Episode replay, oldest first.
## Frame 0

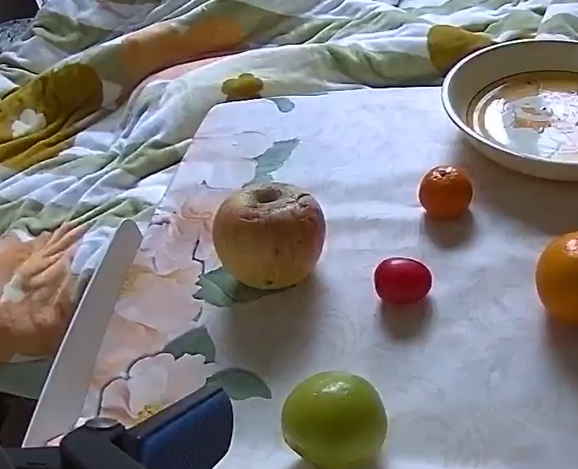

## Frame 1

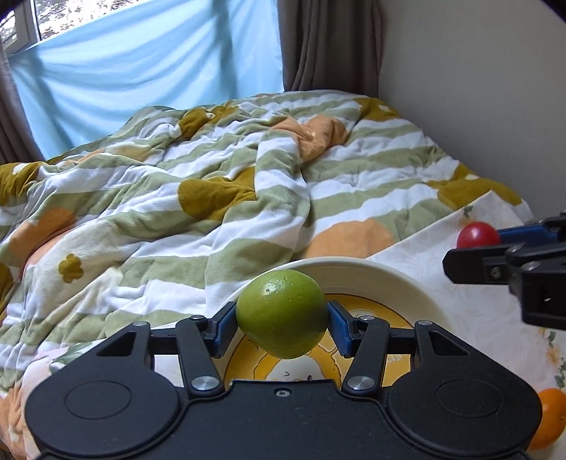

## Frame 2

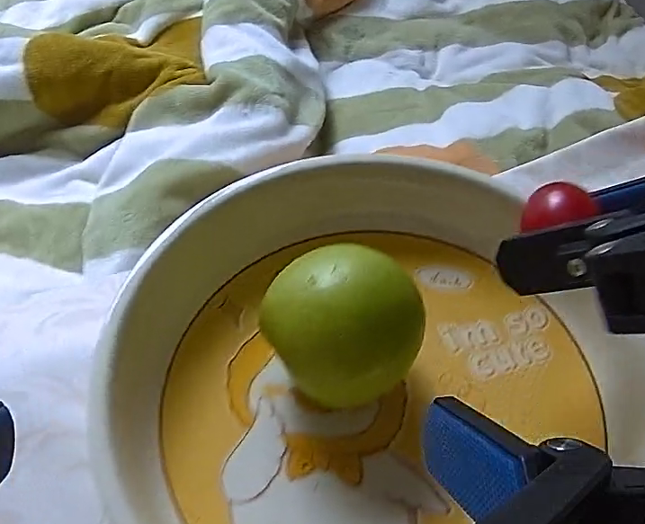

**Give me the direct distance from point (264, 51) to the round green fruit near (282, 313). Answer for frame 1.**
131.5 cm

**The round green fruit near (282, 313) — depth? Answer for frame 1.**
11.5 cm

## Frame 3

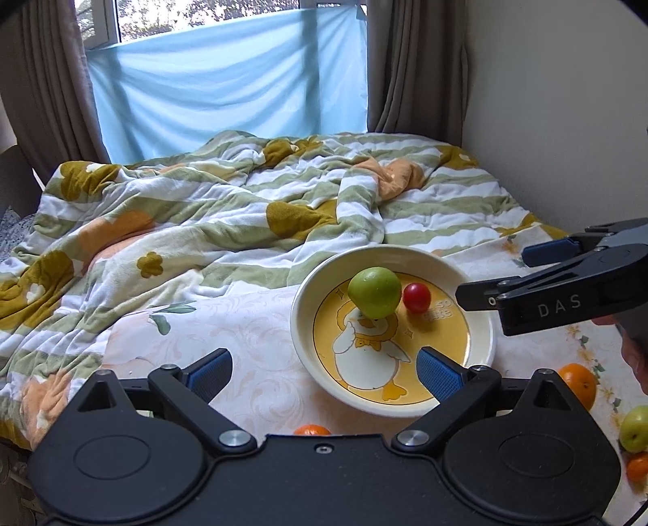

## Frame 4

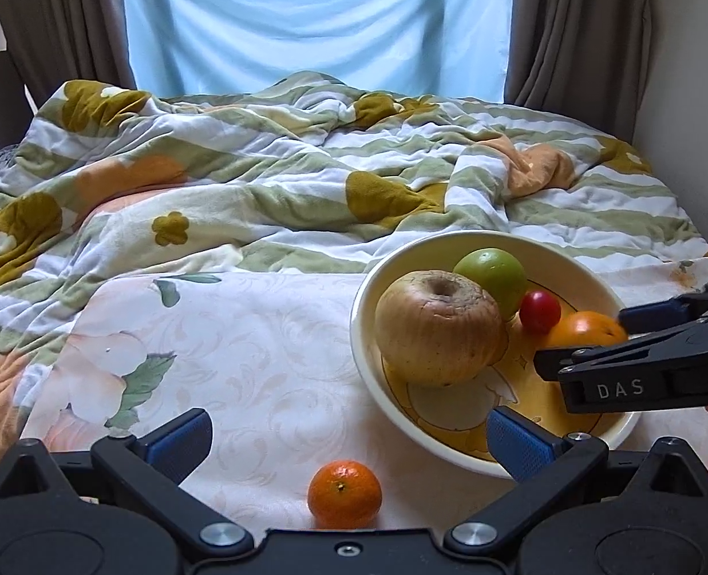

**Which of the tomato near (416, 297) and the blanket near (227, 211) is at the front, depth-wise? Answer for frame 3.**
the tomato

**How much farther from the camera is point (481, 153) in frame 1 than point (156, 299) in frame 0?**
23.4 cm

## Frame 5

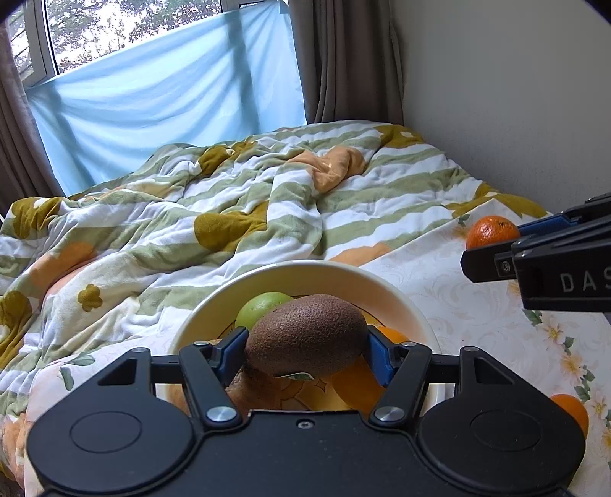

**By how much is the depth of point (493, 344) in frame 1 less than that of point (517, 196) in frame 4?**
58.9 cm

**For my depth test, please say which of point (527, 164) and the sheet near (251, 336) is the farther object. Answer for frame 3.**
point (527, 164)

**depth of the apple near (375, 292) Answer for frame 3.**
27.3 cm

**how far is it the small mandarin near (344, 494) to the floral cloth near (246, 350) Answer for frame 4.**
13.2 cm

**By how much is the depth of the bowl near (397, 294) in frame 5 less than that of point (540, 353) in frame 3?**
5.8 cm

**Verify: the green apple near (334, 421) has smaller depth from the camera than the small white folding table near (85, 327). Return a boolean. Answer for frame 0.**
true

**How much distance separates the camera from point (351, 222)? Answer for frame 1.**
47.0 cm

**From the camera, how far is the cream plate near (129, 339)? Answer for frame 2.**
20.5 cm

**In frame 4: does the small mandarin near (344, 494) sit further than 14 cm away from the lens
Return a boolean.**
true

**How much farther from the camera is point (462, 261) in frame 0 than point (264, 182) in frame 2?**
12.8 cm

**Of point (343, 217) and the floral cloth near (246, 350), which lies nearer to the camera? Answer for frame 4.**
the floral cloth near (246, 350)

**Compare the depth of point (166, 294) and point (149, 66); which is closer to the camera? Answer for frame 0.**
point (166, 294)

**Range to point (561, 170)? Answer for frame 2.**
33.7 cm

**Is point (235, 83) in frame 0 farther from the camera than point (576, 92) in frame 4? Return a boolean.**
false

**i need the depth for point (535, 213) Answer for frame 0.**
39.0 cm

